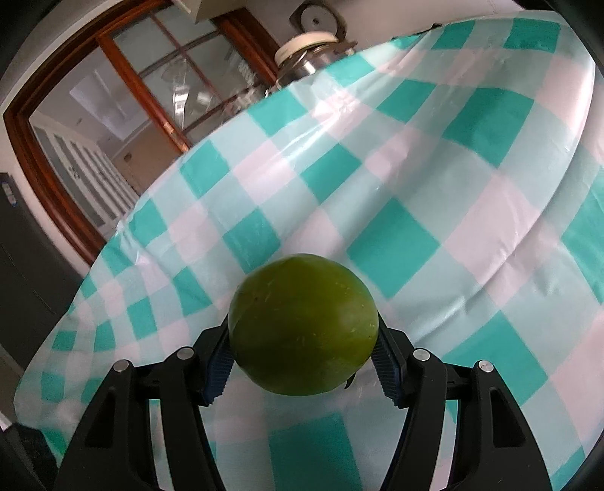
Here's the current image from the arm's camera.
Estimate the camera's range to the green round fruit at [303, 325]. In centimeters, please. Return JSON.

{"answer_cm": 7.2}

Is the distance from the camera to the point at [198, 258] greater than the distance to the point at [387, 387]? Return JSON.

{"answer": true}

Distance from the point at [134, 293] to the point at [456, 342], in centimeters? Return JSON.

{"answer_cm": 39.3}

